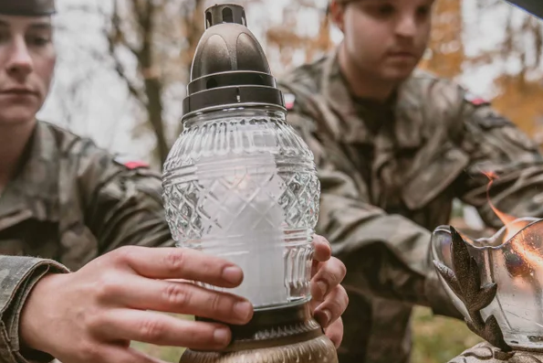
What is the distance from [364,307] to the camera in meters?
2.29

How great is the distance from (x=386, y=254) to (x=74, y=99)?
407cm

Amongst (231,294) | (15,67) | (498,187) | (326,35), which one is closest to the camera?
(231,294)

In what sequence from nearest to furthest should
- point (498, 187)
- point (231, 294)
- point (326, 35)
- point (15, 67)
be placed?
1. point (231, 294)
2. point (15, 67)
3. point (498, 187)
4. point (326, 35)

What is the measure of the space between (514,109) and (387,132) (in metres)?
1.84

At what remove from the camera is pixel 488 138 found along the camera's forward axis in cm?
231

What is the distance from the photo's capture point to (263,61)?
2.81ft

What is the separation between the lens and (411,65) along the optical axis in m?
2.23

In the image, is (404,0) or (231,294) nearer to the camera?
(231,294)

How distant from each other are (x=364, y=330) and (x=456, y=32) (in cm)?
234

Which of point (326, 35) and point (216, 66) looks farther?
point (326, 35)

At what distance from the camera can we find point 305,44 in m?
4.47

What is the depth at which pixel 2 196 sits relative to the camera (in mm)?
1695

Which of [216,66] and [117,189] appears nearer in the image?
[216,66]

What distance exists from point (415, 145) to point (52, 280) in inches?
68.7

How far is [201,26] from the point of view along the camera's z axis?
16.6 feet

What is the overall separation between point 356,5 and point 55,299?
169 centimetres

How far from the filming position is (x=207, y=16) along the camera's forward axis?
0.91 meters

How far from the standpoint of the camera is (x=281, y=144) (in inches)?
35.5

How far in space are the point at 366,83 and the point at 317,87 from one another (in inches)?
7.6

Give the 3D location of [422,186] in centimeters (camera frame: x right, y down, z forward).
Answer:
(55, 2, 231)

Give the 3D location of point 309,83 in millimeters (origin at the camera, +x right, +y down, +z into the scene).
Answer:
(149, -376, 2444)

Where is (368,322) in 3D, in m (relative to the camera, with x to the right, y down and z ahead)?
(0.35, 0.51, 2.30)
